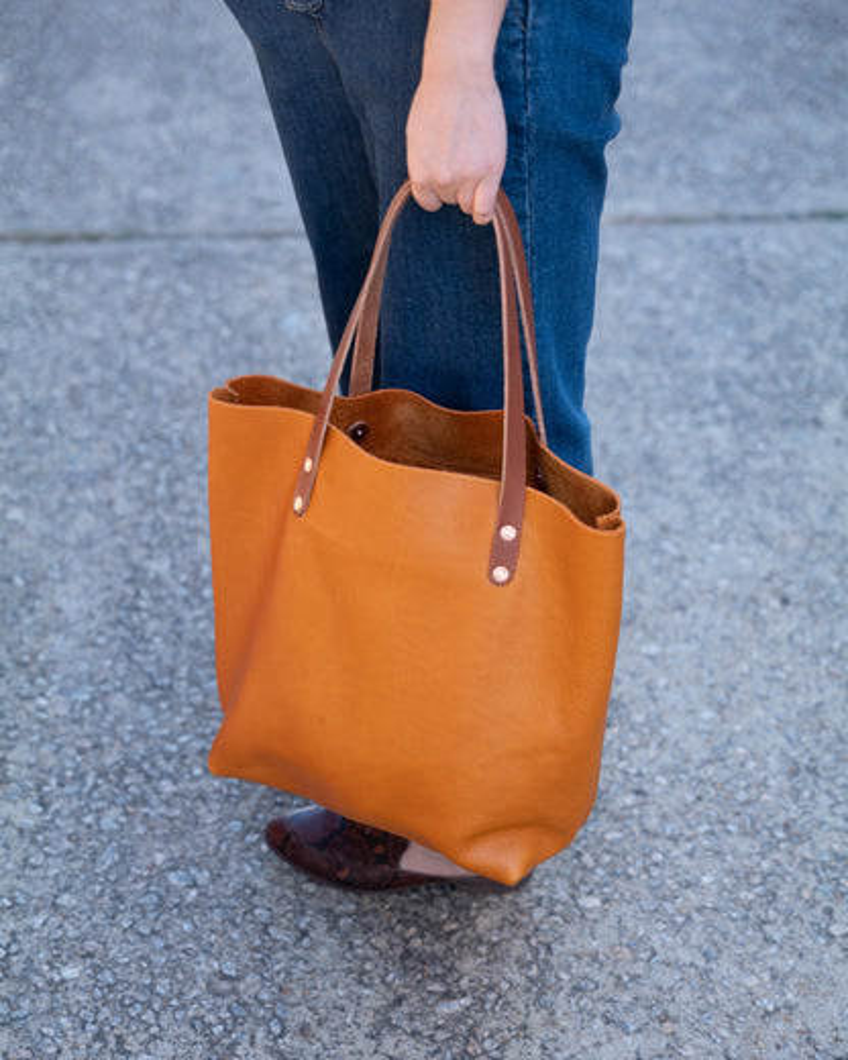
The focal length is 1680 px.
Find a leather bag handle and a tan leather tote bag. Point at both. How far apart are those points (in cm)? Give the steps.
Leather bag handle: pixel (512, 398), depth ≈ 133.5 cm
Tan leather tote bag: pixel (416, 600), depth ≈ 133.8 cm
Gap in the image plane ≈ 17.8 cm
Depth gap = 133.8 - 133.5 = 0.3 cm
Total distance = √(gap in the image plane² + depth gap²) = √(17.8² + 0.3²) = 17.8 cm
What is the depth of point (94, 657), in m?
1.898
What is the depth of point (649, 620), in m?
1.974
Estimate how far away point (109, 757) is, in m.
1.773
